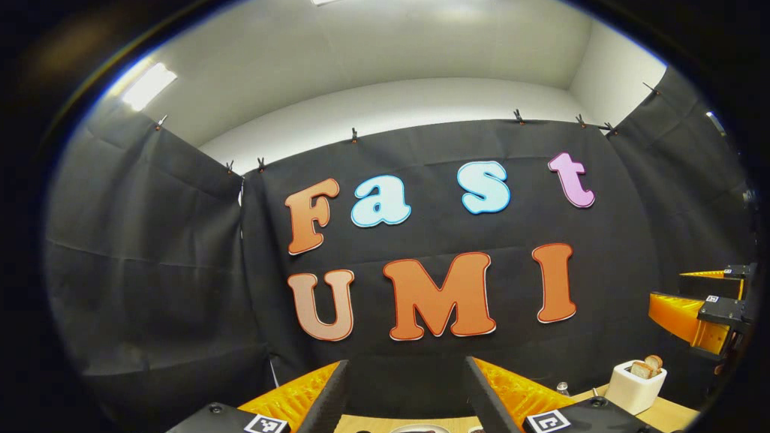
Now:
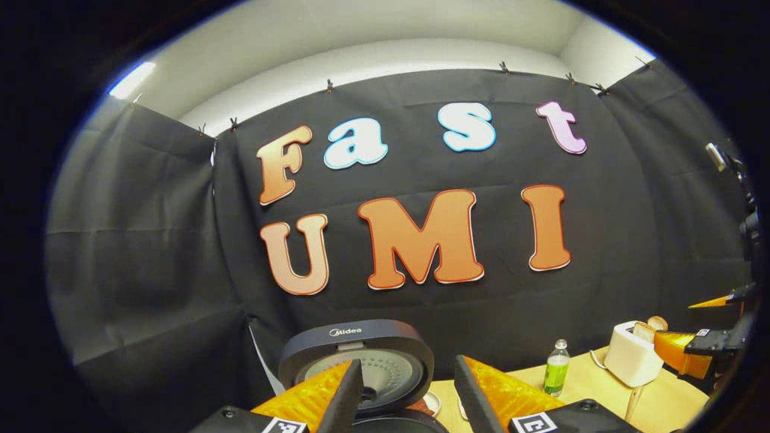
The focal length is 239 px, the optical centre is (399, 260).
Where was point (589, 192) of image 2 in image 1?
[595, 245]
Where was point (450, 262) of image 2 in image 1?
[465, 318]
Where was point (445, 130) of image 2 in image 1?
[464, 192]
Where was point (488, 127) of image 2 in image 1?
[504, 188]
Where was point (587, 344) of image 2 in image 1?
[590, 382]
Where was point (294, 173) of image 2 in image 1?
[322, 227]
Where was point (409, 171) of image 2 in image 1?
[430, 232]
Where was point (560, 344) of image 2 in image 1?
[562, 386]
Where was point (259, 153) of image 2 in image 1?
[287, 201]
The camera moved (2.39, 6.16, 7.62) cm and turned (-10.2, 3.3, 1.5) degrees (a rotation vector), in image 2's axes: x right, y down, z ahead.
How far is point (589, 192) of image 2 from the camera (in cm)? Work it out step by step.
Match in image 1: (595, 245)
Lens distortion: too large to triangulate
Depth ≈ 57.1 cm
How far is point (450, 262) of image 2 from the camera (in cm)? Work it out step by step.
Match in image 1: (465, 318)
Lens distortion: too large to triangulate
Depth ≈ 66.6 cm
